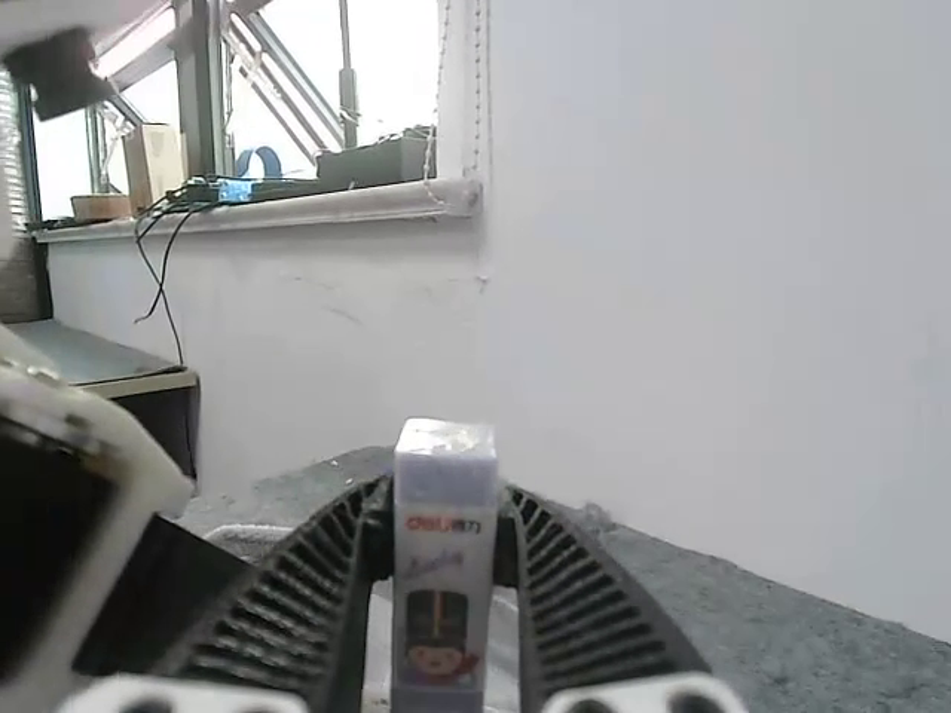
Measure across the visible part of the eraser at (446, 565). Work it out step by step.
Actual size ≈ 1.7 cm
Edge pixels: (393, 564), (492, 566)
Apparent size = √((492 − 393)² + (566 − 564)²) = 99 px
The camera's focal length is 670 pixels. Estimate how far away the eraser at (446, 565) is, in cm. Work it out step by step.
Depth = focal length × actual size / apparent size = 670 × 1.7 / 99 = 11.5 cm
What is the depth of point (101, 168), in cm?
223.1
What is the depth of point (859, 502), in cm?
41.8
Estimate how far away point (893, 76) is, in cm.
38.1
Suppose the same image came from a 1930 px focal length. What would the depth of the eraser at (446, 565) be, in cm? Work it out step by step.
Depth = focal length × actual size / apparent size = 1930 × 1.7 / 99 = 33.1 cm
